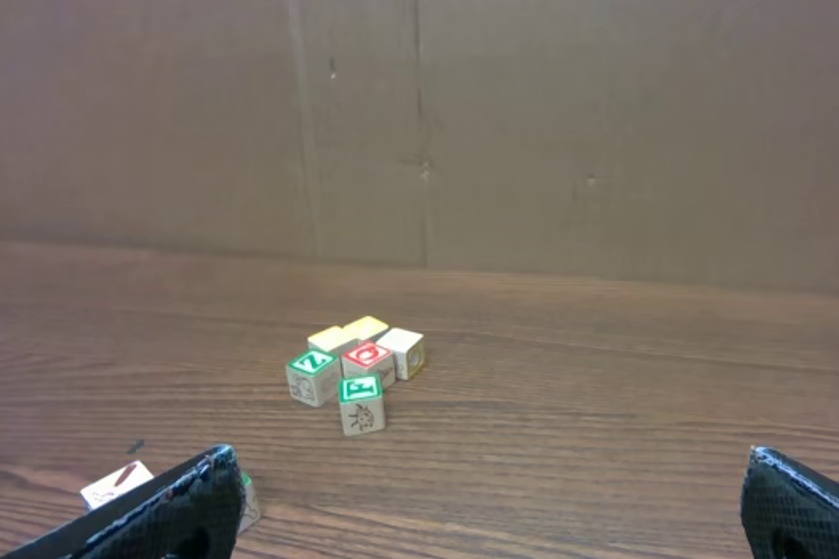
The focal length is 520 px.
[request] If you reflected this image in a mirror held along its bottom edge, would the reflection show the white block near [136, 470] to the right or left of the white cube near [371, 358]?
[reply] left
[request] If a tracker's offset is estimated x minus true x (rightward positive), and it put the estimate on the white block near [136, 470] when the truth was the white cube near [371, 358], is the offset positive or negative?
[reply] negative
